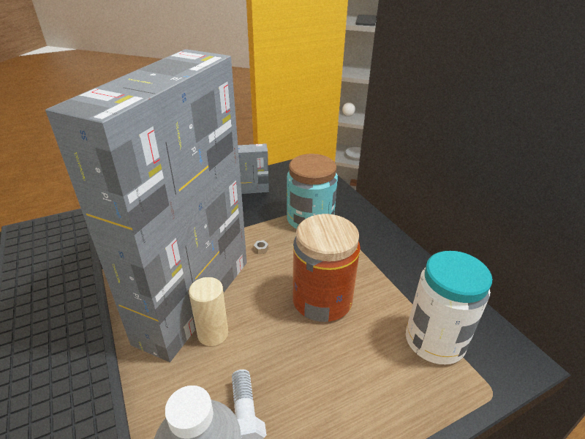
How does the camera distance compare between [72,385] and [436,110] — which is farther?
[436,110]

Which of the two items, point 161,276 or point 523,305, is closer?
point 161,276

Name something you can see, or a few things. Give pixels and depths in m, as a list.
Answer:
- bolt (246, 407): 0.414 m
- cylinder (209, 311): 0.462 m

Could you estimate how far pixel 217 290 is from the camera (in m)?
0.463

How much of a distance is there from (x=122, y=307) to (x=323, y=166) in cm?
33.9

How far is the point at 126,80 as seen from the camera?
0.375m

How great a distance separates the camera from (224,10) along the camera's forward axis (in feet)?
11.472

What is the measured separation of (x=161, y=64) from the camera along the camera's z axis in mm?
412

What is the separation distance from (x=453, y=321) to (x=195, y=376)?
0.935 ft

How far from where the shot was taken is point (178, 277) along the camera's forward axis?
45.2 centimetres

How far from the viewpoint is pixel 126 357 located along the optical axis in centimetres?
48.7

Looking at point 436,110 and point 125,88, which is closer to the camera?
point 125,88

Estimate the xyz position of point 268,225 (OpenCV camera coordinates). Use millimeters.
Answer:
(-39, 10, 686)

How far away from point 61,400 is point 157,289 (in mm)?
151

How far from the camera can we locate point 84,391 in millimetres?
435

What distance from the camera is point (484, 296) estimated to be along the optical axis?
1.387 ft

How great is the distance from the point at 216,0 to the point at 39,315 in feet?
11.628

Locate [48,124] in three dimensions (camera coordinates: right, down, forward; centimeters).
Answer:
(-160.9, -62.9, 277.0)
